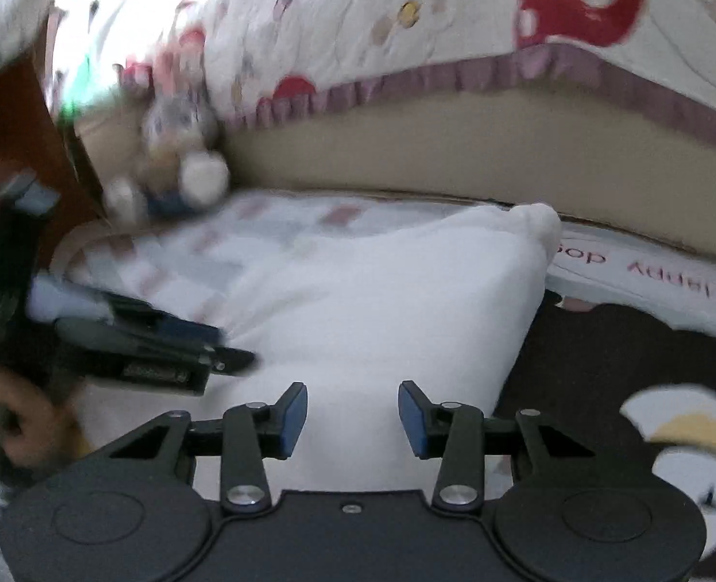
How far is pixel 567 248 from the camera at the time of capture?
0.376 m

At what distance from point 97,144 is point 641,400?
46.75 inches

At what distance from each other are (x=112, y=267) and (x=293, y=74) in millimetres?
544

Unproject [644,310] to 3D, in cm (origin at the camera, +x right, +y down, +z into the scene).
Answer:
(29.1, 1.7, 27.6)

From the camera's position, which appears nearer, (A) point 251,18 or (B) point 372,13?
(B) point 372,13

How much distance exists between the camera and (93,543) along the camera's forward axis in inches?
1.28

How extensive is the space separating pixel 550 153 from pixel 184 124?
0.811m

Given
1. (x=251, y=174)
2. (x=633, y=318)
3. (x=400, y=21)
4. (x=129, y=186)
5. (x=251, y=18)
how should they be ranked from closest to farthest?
1. (x=633, y=318)
2. (x=400, y=21)
3. (x=251, y=18)
4. (x=129, y=186)
5. (x=251, y=174)

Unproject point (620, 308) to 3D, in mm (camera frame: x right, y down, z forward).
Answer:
(263, 15, 287)

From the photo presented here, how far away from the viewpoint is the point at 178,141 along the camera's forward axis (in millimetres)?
750

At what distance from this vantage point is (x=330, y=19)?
1.627 ft

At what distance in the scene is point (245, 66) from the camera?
0.677 m

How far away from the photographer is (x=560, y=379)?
0.249 m

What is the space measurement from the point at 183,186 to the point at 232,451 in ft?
2.723

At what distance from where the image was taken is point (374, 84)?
53.3cm

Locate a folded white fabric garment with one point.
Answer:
[380, 312]

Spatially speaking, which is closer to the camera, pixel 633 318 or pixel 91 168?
pixel 633 318

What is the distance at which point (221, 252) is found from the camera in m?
0.533
